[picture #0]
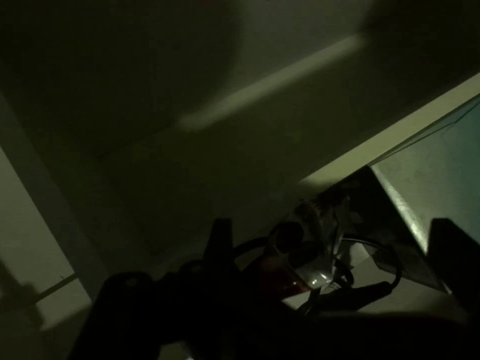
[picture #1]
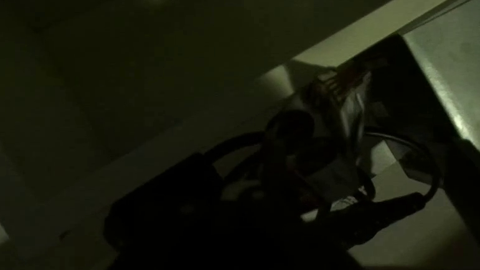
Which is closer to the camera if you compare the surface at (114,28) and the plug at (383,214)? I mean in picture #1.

the plug at (383,214)

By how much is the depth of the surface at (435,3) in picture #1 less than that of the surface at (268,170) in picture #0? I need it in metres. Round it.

0.42m

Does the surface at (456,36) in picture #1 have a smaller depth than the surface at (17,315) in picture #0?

yes

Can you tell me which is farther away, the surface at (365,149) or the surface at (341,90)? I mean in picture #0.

the surface at (341,90)

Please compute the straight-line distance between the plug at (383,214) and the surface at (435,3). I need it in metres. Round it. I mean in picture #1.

0.15m

